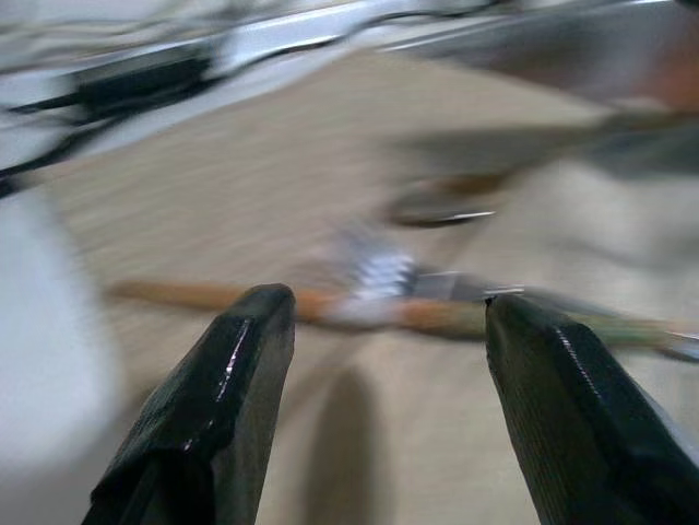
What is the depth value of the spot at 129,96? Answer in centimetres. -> approx. 39.2 cm
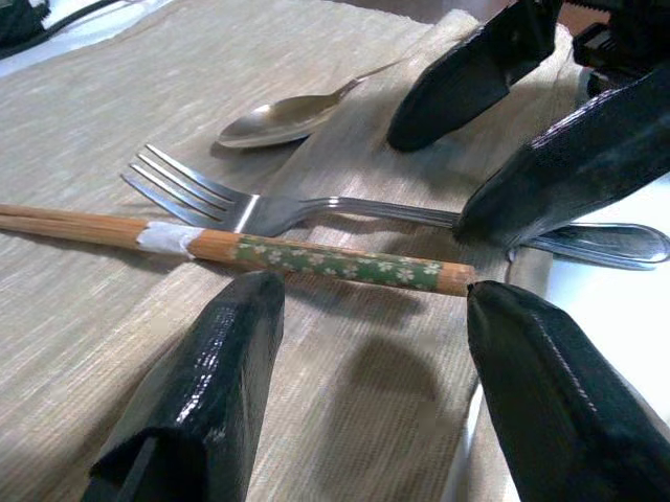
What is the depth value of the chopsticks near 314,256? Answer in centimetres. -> approx. 12.5 cm
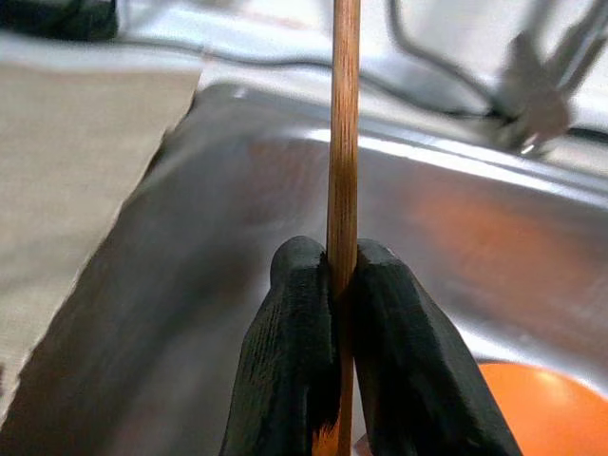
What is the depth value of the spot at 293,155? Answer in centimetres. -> approx. 28.5 cm
